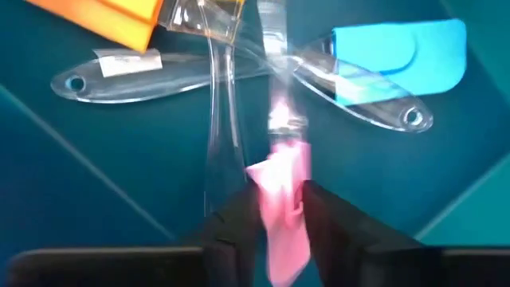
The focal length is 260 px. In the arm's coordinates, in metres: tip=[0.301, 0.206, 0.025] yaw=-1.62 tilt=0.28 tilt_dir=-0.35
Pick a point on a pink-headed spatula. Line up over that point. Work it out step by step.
Pink-headed spatula: pixel (284, 187)
Where the gripper would land: (281, 190)
Offset right in the picture: about 0.002 m
Offset up in the picture: about 0.001 m
Picture right, in the arm's axes = (cos(yaw), sin(yaw)) = (cos(-1.62), sin(-1.62)) = (-0.049, -0.999)
Picture up, in the arm's axes = (-sin(yaw), cos(yaw)) = (0.999, -0.049)
Move = offset right * picture right + offset up * picture up = 0.002 * (-0.049, -0.999) + 0.001 * (0.999, -0.049) = (0.001, -0.002) m
Target = tip + move = (0.301, 0.206) + (0.001, -0.002) = (0.302, 0.204) m
Length of the move = sqrt(0.001^2 + (-0.002)^2) = 0.002 m
Lined up to begin with (within 0.02 m)? 0.002 < 0.02, so yes
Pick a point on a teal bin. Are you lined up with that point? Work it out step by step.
Teal bin: pixel (72, 175)
Where the gripper would land: (281, 190)
Offset right in the picture: about -0.088 m
Offset up in the picture: about 0.007 m
Picture right, in the arm's axes = (cos(yaw), sin(yaw)) = (cos(-1.62), sin(-1.62)) = (-0.049, -0.999)
Picture up, in the arm's axes = (-sin(yaw), cos(yaw)) = (0.999, -0.049)
Move = offset right * picture right + offset up * picture up = -0.088 * (-0.049, -0.999) + 0.007 * (0.999, -0.049) = (0.011, 0.088) m
Target = tip + move = (0.301, 0.206) + (0.011, 0.088) = (0.312, 0.294) m
Length of the move = sqrt(0.011^2 + 0.088^2) = 0.089 m
Lined up (within 0.02 m)? 0.089 >= 0.02, so no
